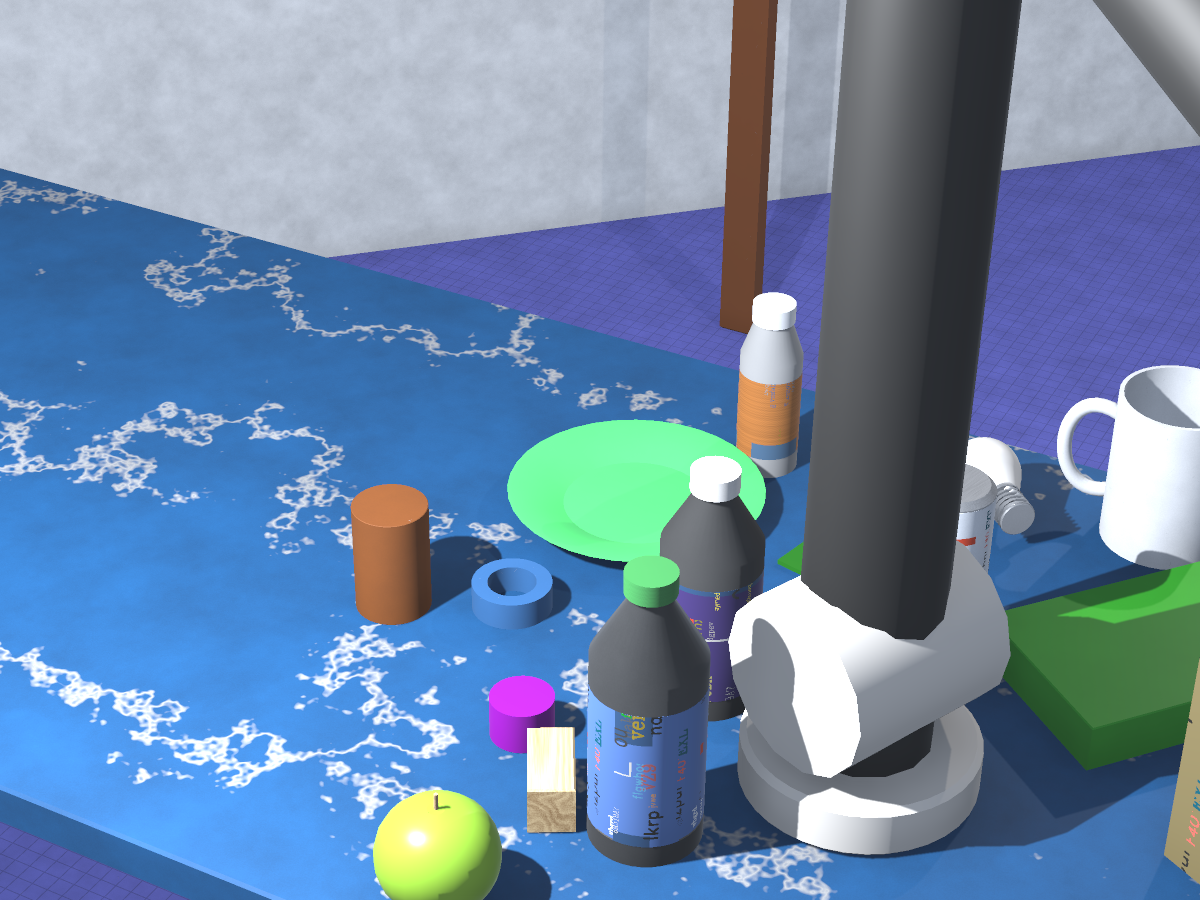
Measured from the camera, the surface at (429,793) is 1.31 m away.
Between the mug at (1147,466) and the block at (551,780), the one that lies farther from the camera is the mug.
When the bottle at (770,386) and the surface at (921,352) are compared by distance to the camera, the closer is the surface at (921,352).
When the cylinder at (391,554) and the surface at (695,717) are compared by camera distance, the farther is the cylinder at (391,554).
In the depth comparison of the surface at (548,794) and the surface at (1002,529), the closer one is the surface at (548,794).
